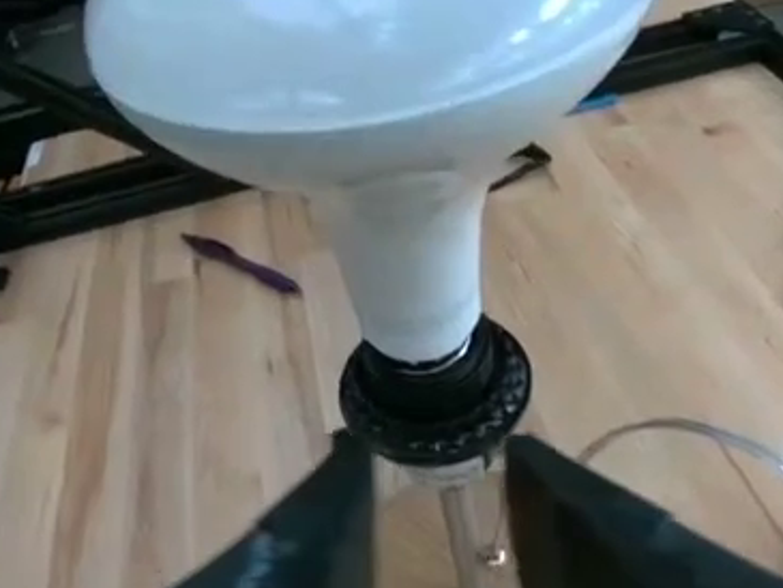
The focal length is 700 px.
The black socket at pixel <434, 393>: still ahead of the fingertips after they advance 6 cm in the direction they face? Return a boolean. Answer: True
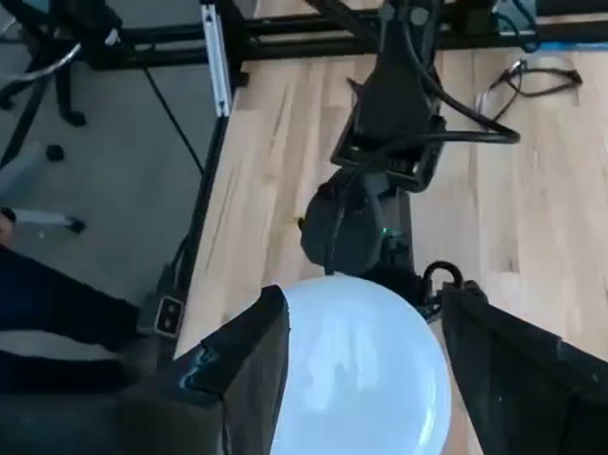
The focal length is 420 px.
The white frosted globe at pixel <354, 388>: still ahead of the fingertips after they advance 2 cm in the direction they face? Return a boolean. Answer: True
